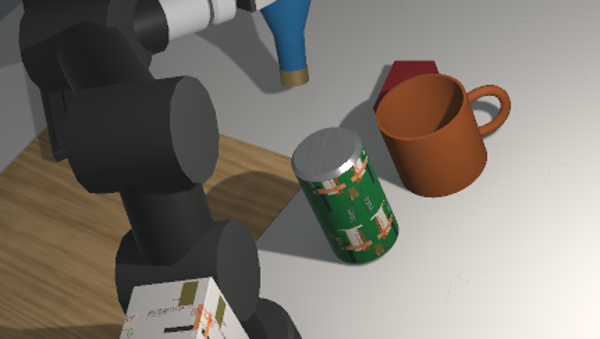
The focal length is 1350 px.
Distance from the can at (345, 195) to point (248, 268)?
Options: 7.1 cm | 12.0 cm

12.0 cm

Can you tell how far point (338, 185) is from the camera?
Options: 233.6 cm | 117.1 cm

117.1 cm

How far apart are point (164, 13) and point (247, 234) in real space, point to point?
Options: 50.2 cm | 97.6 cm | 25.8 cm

25.8 cm

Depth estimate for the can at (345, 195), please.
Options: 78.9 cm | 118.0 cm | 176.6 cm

118.0 cm

